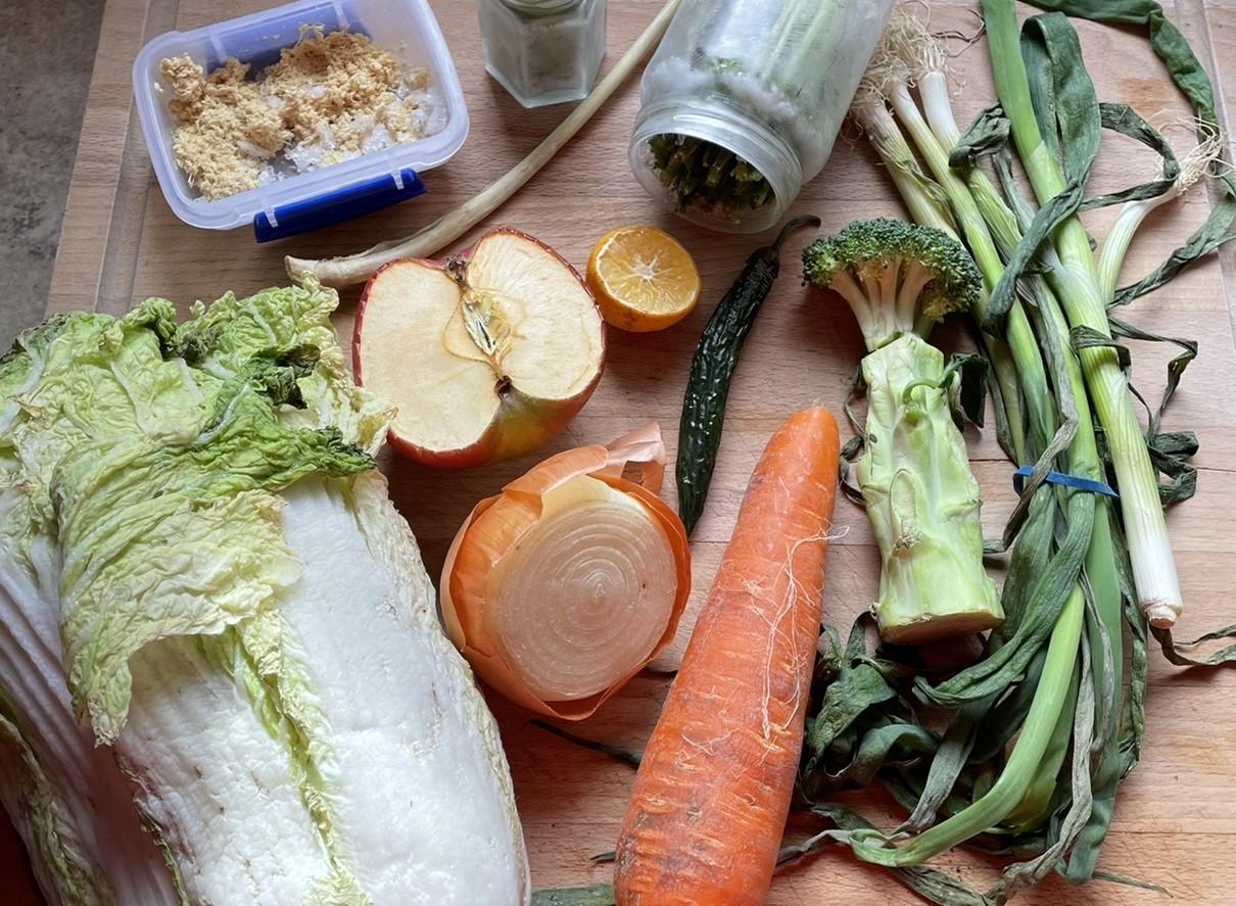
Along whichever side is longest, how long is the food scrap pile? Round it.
about 0.09 m
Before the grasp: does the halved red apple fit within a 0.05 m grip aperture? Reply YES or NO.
NO
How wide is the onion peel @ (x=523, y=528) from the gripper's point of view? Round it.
about 0.07 m
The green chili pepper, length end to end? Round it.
about 0.11 m
